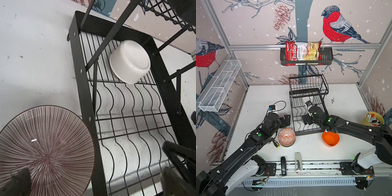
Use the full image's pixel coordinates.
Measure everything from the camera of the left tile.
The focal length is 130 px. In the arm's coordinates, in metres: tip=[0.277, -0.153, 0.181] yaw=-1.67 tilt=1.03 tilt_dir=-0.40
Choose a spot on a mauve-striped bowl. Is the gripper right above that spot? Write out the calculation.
Mauve-striped bowl: pixel (41, 157)
Where the gripper would land: (56, 174)
Error right in the picture ~ -0.022 m
Error up in the picture ~ 0.020 m
Picture right, in the arm's axes = (cos(yaw), sin(yaw)) = (cos(-1.67), sin(-1.67)) = (-0.099, -0.995)
Picture up, in the arm's axes = (-sin(yaw), cos(yaw)) = (0.995, -0.099)
Move = error right * picture right + error up * picture up = -0.022 * (-0.099, -0.995) + 0.020 * (0.995, -0.099) = (0.022, 0.020) m
Goal = tip + move = (0.277, -0.153) + (0.022, 0.020) = (0.299, -0.133) m
Length of the move = sqrt(0.022**2 + 0.020**2) = 0.030 m
Lined up (within 0.02 m)? 0.030 >= 0.02, so no
